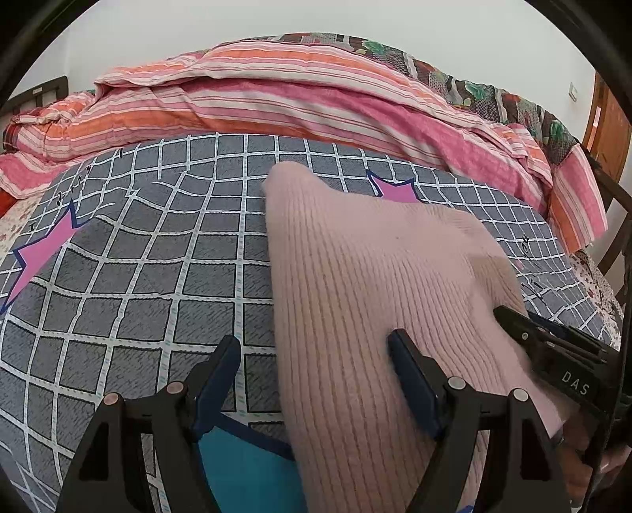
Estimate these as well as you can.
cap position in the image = Not in view.
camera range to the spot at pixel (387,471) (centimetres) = 7
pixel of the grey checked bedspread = (138,257)
